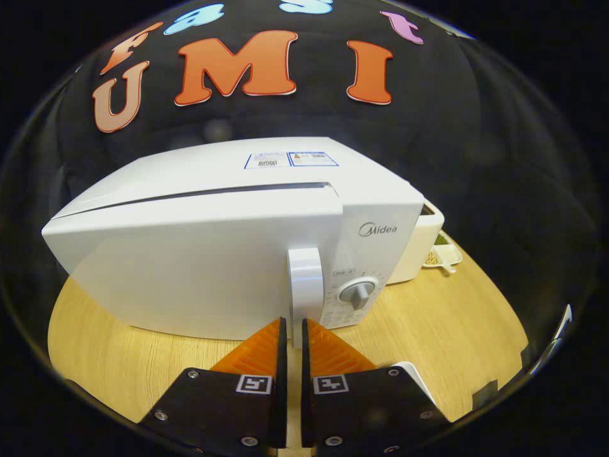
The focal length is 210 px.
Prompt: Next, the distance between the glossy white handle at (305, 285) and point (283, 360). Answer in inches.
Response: That's roughly 2.1 in.

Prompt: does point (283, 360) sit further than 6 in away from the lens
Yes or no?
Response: No

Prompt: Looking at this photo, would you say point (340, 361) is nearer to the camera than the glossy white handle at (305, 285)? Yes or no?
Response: Yes

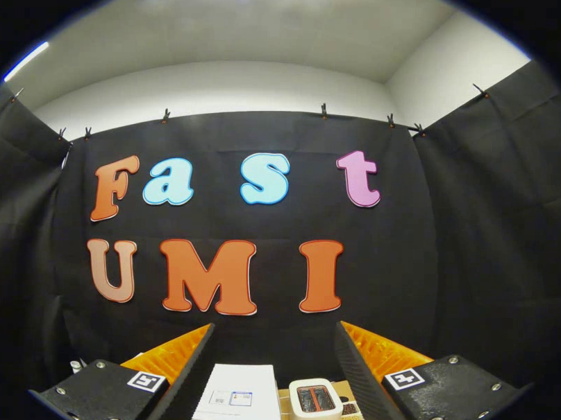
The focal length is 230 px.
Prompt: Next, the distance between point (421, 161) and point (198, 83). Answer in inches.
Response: That's roughly 83.4 in.

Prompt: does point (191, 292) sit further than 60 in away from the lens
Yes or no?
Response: No

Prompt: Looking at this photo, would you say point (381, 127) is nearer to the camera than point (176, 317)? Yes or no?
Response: No

